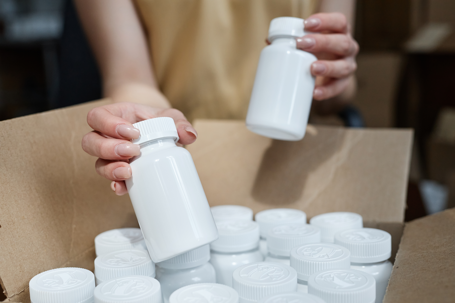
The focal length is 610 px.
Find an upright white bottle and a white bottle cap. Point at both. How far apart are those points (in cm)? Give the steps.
Upright white bottle: at (167, 193), depth ≈ 46.7 cm
White bottle cap: at (123, 265), depth ≈ 50.9 cm
Gap in the image plane ≈ 7.5 cm
Depth gap = 50.9 - 46.7 = 4.2 cm
Distance = √(gap in the image plane² + depth gap²) = √(7.5² + 4.2²) = 8.6 cm
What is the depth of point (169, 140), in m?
0.495
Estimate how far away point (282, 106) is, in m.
0.564
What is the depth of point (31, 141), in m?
0.550
